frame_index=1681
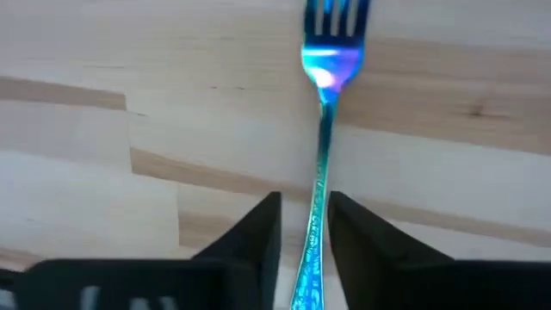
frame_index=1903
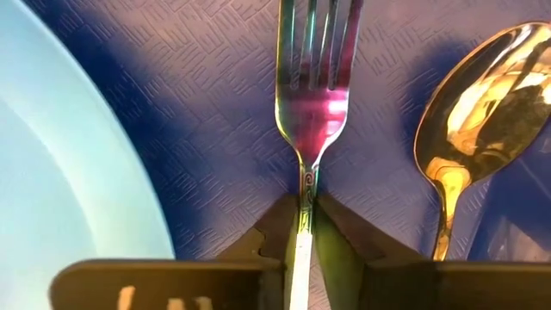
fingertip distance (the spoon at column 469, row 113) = 0.07 meters
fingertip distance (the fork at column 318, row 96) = 0.04 meters
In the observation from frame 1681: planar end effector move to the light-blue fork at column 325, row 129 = right: 0.01 meters; up: 0.03 meters
